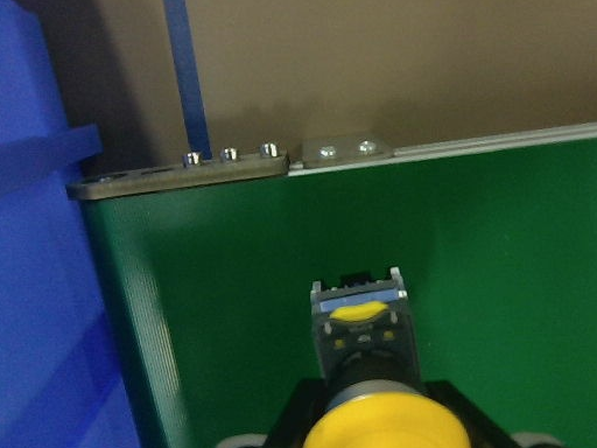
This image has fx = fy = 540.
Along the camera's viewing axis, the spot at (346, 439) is 119 millimetres out.
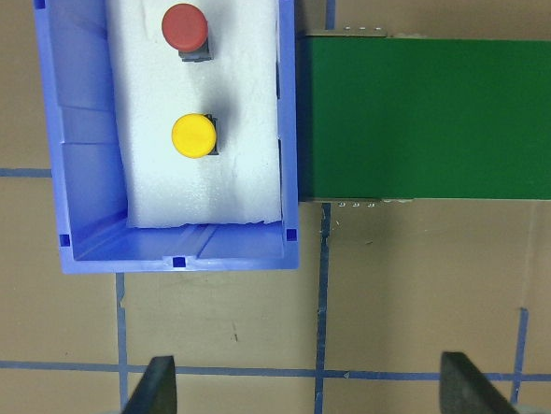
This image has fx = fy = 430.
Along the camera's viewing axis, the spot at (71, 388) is 450 millimetres out.
